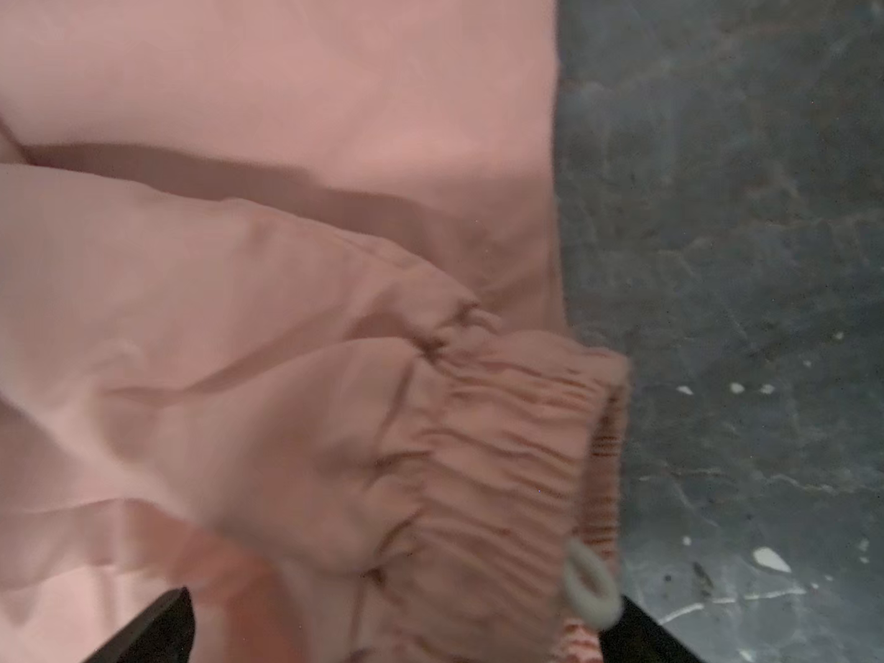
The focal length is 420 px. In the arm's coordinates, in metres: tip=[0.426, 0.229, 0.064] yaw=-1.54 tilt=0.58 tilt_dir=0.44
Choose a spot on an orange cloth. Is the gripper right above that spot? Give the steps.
Orange cloth: at (171, 275)
Spot straight below the gripper: (430, 538)
Offset right in the image ~ -0.062 m
Offset up in the image ~ 0.076 m
Image right, in the arm's axes = (cos(yaw), sin(yaw)) = (cos(-1.54), sin(-1.54)) = (0.031, -1.000)
Image up, in the arm's axes = (-sin(yaw), cos(yaw)) = (1.000, 0.031)
Move = offset right * image right + offset up * image up = -0.062 * (0.031, -1.000) + 0.076 * (1.000, 0.031) = (0.074, 0.064) m
Goal = tip + move = (0.426, 0.229) + (0.074, 0.064) = (0.500, 0.293) m
Length of the move = sqrt(0.074**2 + 0.064**2) = 0.098 m
Lined up (within 0.02 m)? 0.098 >= 0.02, so no
